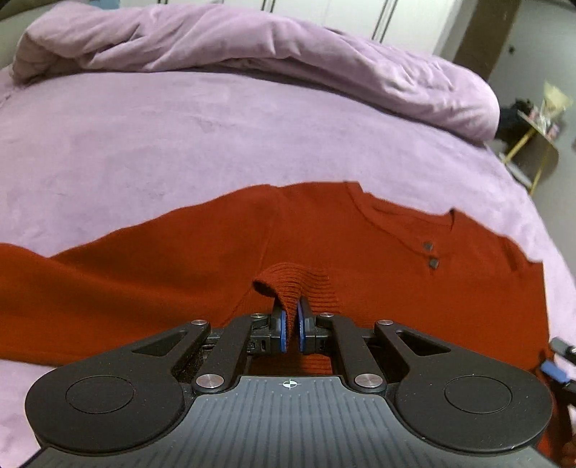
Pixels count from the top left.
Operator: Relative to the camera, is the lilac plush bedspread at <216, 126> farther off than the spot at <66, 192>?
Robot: Yep.
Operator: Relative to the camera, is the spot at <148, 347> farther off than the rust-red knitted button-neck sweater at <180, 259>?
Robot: Nope.
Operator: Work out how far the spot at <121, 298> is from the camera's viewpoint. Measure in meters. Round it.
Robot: 0.16 meters.
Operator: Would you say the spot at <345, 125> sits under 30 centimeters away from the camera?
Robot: Nope.
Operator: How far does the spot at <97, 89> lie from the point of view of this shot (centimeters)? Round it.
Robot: 41 centimeters.
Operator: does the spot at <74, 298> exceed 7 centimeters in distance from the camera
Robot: Yep.
